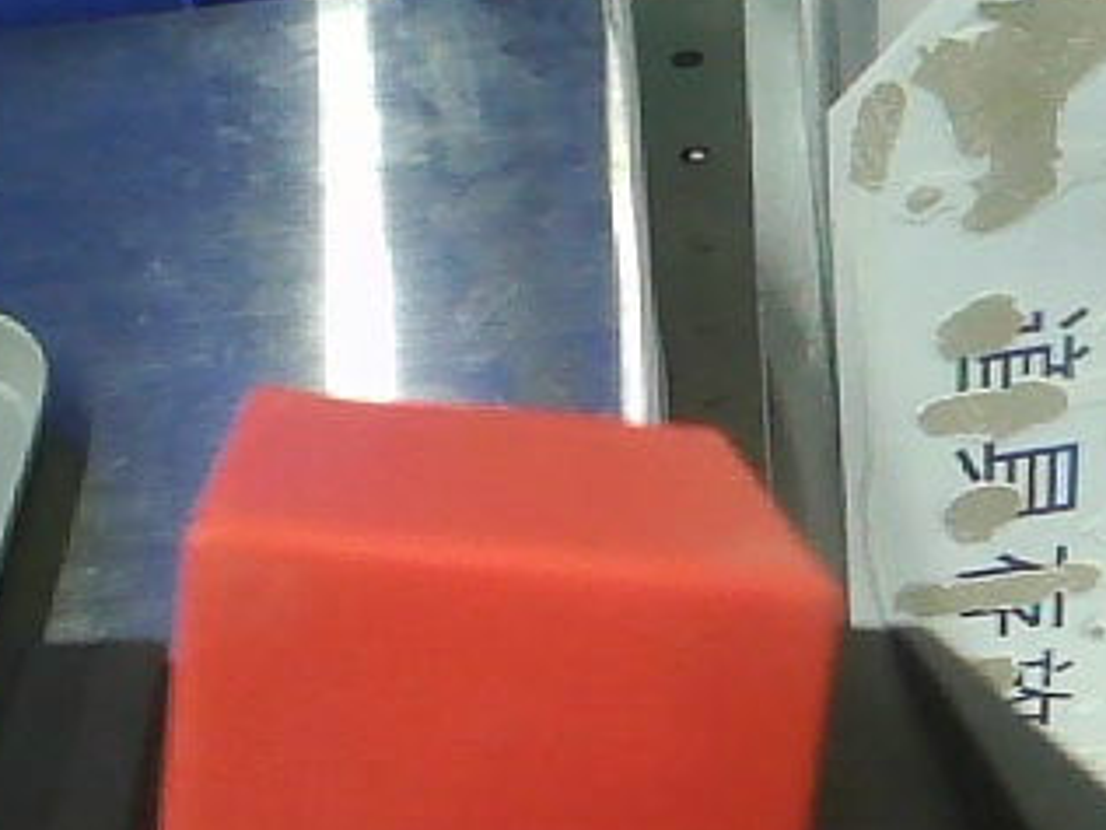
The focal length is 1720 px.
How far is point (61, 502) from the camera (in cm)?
39.1
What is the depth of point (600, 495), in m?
0.107
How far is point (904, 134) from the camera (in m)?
0.801
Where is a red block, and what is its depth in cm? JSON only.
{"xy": [502, 656], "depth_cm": 9.2}
